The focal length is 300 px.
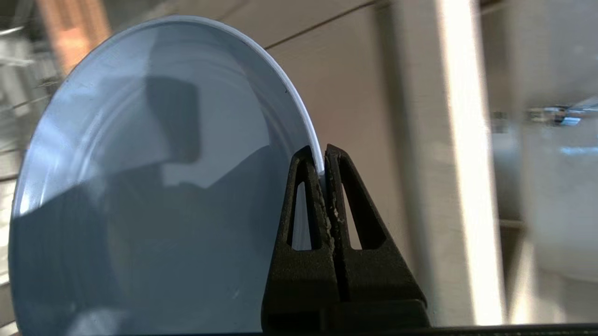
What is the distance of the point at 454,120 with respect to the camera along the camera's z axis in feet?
0.90

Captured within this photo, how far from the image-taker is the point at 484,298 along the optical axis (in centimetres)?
30.2

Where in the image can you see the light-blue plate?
[140, 186]

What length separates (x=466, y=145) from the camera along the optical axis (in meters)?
0.29
